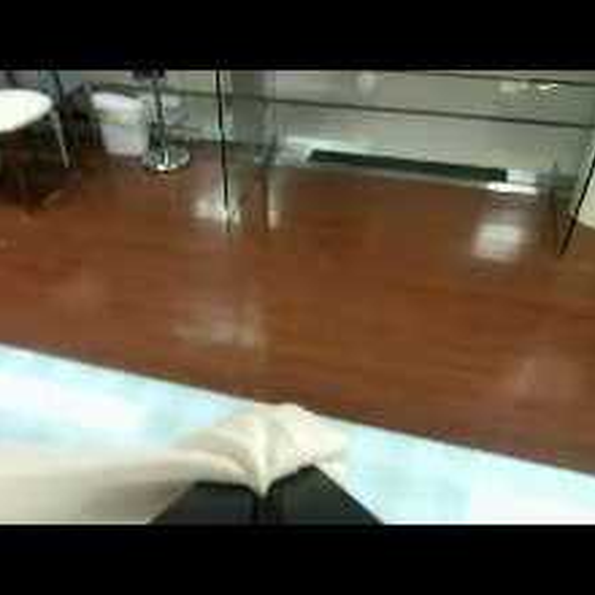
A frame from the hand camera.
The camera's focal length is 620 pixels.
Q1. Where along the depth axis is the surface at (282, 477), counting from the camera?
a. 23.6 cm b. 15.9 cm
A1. b.

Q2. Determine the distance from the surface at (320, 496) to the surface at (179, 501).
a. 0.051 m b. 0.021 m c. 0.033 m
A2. c.

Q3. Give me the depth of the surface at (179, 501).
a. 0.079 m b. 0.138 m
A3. b.

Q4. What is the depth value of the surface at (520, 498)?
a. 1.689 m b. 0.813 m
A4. b.

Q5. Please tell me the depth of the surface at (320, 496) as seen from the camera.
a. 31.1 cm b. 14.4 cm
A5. b.

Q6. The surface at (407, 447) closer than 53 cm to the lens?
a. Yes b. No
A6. b.

